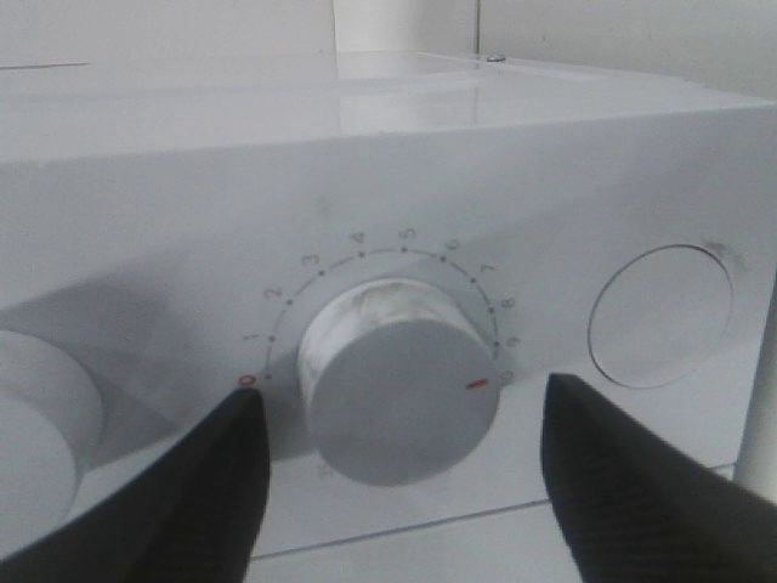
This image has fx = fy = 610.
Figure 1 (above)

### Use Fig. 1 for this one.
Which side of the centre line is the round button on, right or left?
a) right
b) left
a) right

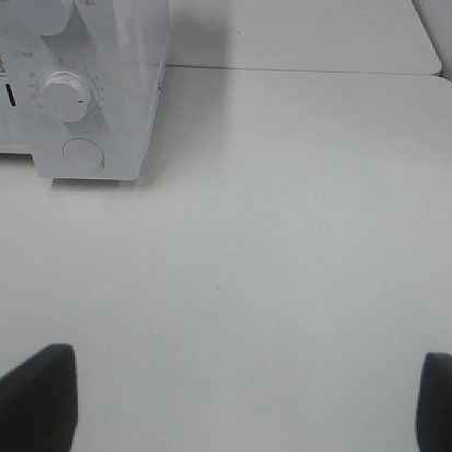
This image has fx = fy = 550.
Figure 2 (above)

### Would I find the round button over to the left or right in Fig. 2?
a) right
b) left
b) left

